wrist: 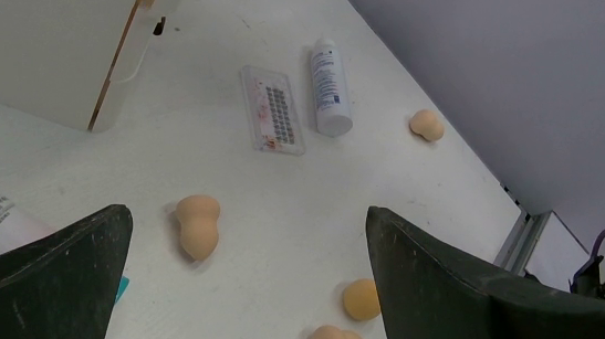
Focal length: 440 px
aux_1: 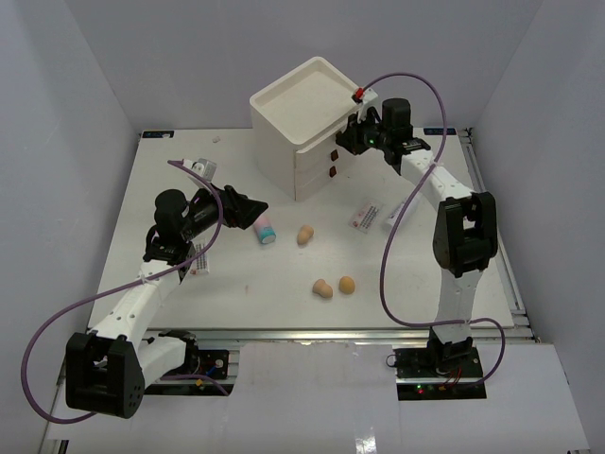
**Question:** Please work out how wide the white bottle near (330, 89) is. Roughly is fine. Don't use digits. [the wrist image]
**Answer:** Four centimetres

